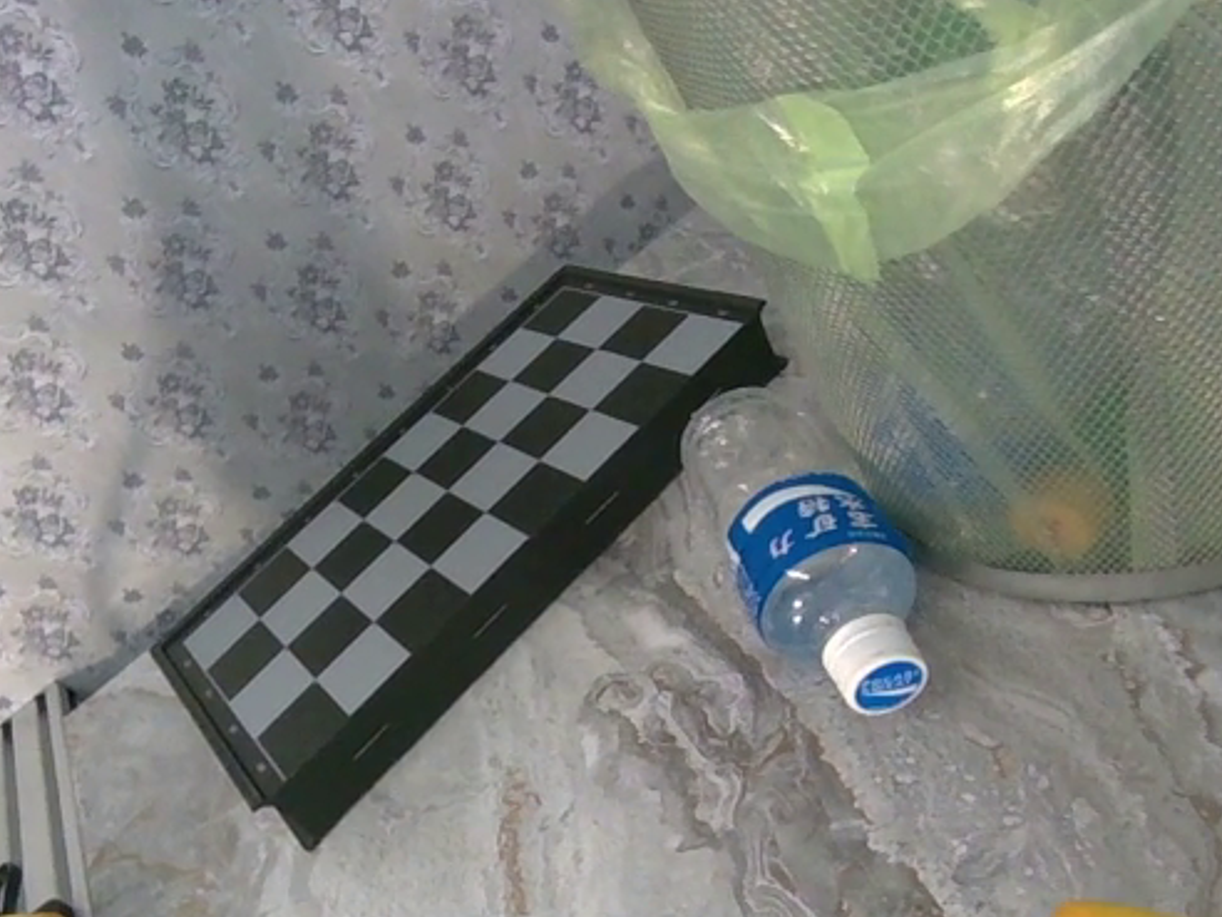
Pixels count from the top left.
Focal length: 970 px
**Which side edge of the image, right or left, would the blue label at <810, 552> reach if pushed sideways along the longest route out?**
Left

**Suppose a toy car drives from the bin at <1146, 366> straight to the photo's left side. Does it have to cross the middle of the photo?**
Yes

